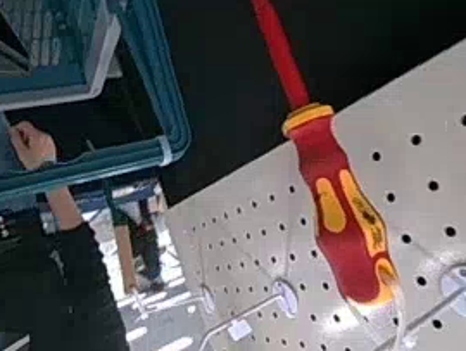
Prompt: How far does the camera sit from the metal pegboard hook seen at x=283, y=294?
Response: 36.3 cm.

